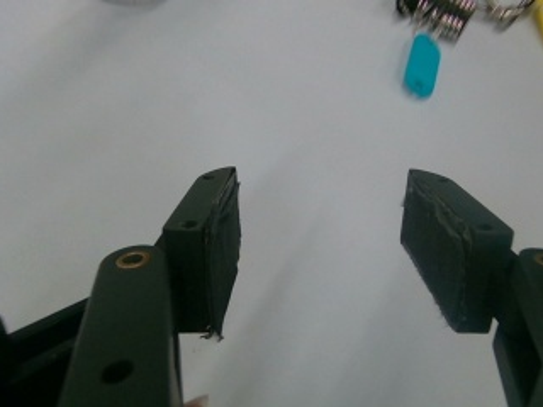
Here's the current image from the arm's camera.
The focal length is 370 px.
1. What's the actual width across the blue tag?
1.9 centimeters.
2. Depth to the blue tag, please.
22.3 centimeters.
